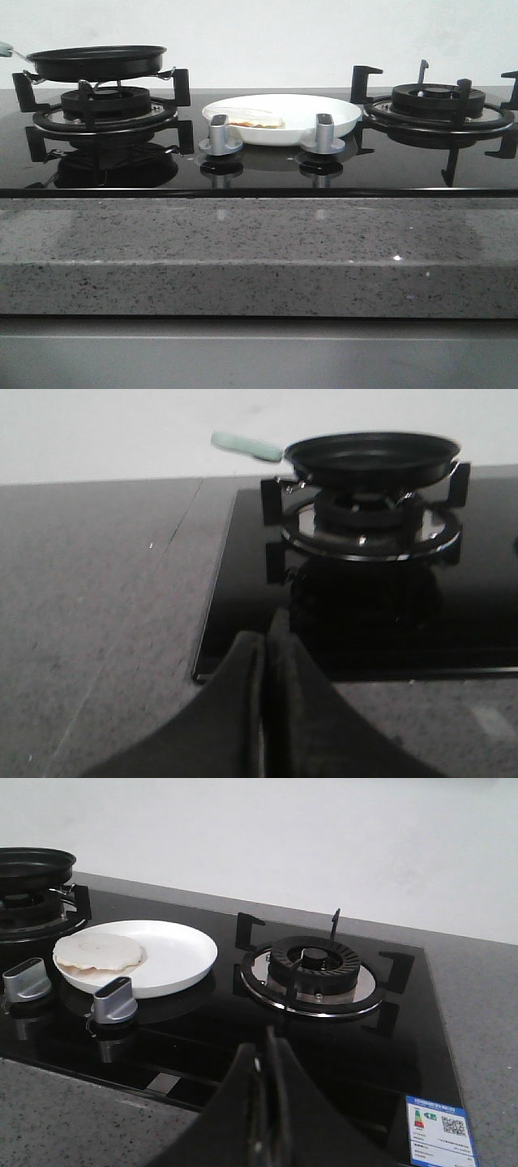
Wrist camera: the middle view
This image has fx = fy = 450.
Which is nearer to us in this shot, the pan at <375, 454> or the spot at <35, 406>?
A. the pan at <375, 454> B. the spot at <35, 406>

A. the pan at <375, 454>

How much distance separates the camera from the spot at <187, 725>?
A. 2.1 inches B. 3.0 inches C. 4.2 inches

B. 3.0 inches

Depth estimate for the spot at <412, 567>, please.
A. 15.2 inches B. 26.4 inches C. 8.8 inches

A. 15.2 inches

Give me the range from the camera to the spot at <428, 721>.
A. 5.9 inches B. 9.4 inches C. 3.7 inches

B. 9.4 inches

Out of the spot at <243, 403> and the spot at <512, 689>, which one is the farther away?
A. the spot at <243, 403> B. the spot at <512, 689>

A. the spot at <243, 403>

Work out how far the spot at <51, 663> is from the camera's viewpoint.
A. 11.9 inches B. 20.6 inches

A. 11.9 inches

